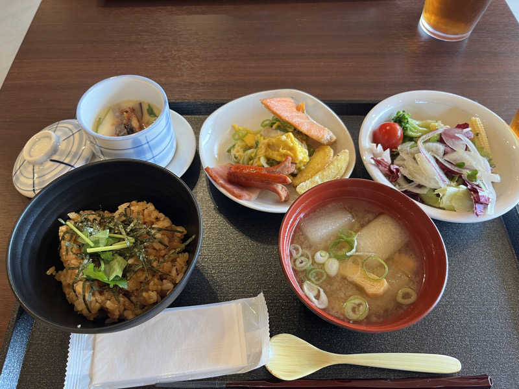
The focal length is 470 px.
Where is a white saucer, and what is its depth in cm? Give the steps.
Location: (181, 144)
Edge pixels: (90, 161), (193, 131)
Size in pixels = sqrt((193 - 90)^2 + (161 - 131)^2) = 107 px
True size: about 9.5 cm
Distance = focal length * true size / size in pixels = 470 * 9.5 / 107 = 41.7 cm
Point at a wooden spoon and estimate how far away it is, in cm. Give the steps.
Location: (316, 359)
Edge pixels: (271, 355), (460, 365)
Size in pixels = sqrt((460 - 271)^2 + (365 - 355)^2) = 189 px
True size: about 12.8 cm
Distance = focal length * true size / size in pixels = 470 * 12.8 / 189 = 31.8 cm
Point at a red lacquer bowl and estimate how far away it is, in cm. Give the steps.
Location: (392, 208)
Edge pixels: (300, 196), (444, 288)
Size in pixels = sqrt((444 - 300)^2 + (288 - 196)^2) = 171 px
True size: about 11.9 cm
Distance = focal length * true size / size in pixels = 470 * 11.9 / 171 = 32.7 cm
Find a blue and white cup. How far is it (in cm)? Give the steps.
Location: (134, 142)
Edge pixels: (89, 89), (173, 154)
Size in pixels = sqrt((173 - 89)^2 + (154 - 89)^2) = 106 px
True size: about 8.8 cm
Distance = focal length * true size / size in pixels = 470 * 8.8 / 106 = 39.0 cm
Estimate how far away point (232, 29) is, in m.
0.534
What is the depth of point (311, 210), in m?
0.343
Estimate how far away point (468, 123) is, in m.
0.424
